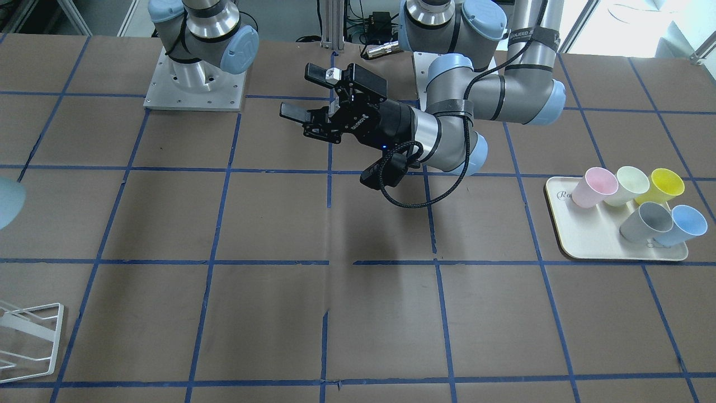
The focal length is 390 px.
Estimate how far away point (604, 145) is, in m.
1.050
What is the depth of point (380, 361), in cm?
75.4
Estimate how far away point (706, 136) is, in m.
1.085
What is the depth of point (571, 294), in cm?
84.0
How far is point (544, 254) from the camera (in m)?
0.886
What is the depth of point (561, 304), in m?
0.830
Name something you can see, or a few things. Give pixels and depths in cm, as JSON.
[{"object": "cream plastic tray", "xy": [593, 232], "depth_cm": 91.3}, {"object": "silver aluminium frame post", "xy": [333, 19], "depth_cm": 111.1}, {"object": "yellow plastic cup", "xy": [664, 184], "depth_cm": 93.2}, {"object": "white wire cup rack", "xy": [43, 322], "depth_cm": 75.9}, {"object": "cream white plastic cup", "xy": [632, 182], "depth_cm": 92.9}, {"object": "grey plastic cup", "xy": [645, 223], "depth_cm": 86.2}]
